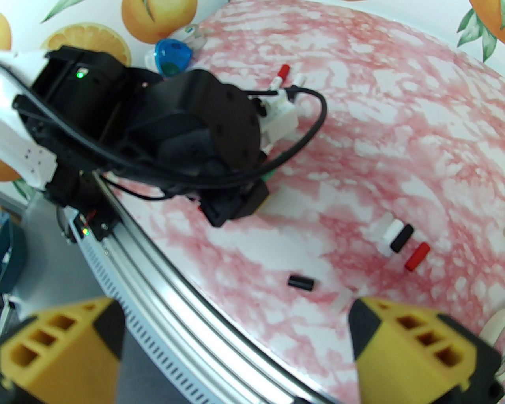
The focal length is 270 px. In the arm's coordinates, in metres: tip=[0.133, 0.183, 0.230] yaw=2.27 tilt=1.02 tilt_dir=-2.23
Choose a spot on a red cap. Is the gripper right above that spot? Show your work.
Red cap: at (418, 257)
Going straight down, the gripper lands at: (303, 318)
Error right in the picture ≈ 0.150 m
Error up in the picture ≈ 0.048 m
Picture right, in the arm's axes = (cos(yaw), sin(yaw)) = (cos(2.27), sin(2.27)) = (-0.644, 0.765)
Picture up, in the arm's axes = (-sin(yaw), cos(yaw)) = (-0.765, -0.644)
Move = error right × picture right + error up × picture up = 0.150 × (-0.644, 0.765) + 0.048 × (-0.765, -0.644) = (-0.133, 0.084) m
Goal = tip + move = (0.133, 0.183) + (-0.133, 0.084) = (0.000, 0.267) m
Length of the move = √((-0.133)² + 0.084²) = 0.157 m
Lined up (within 0.02 m)? 0.157 ≥ 0.02, so no
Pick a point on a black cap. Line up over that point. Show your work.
Black cap: at (402, 238)
Going straight down, the gripper lands at: (303, 318)
Error right in the picture ≈ 0.133 m
Error up in the picture ≈ 0.076 m
Picture right, in the arm's axes = (cos(yaw), sin(yaw)) = (cos(2.27), sin(2.27)) = (-0.644, 0.765)
Picture up, in the arm's axes = (-sin(yaw), cos(yaw)) = (-0.765, -0.644)
Move = error right × picture right + error up × picture up = 0.133 × (-0.644, 0.765) + 0.076 × (-0.765, -0.644) = (-0.144, 0.053) m
Goal = tip + move = (0.133, 0.183) + (-0.144, 0.053) = (-0.011, 0.236) m
Length of the move = √((-0.144)² + 0.053²) = 0.153 m
Lined up before moving (within 0.02 m)? 0.153 ≥ 0.02, so no
